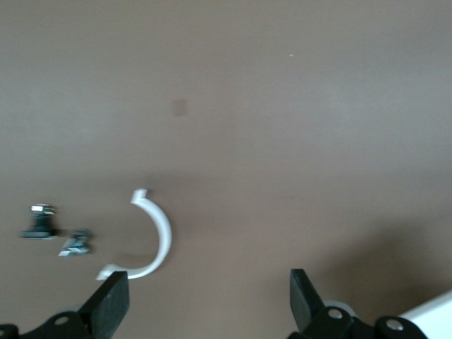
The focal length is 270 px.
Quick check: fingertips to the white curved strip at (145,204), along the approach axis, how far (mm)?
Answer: 340
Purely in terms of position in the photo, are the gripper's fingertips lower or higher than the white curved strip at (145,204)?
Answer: lower
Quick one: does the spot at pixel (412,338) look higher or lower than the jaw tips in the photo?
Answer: lower
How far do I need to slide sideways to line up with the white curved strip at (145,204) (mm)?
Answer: 144 to the left
